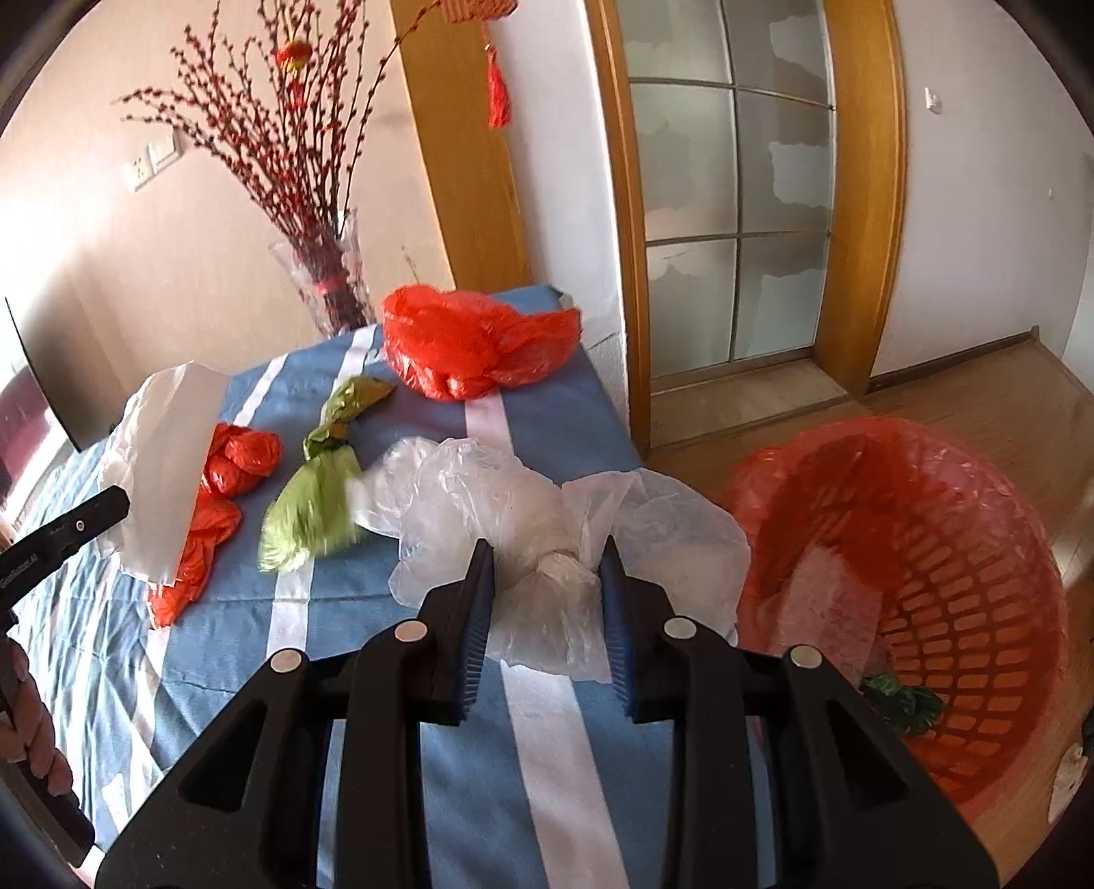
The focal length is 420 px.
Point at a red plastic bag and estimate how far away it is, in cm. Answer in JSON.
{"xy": [457, 344], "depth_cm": 26.6}
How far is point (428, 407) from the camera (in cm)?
31.2
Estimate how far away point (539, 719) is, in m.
0.143
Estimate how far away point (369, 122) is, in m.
0.562
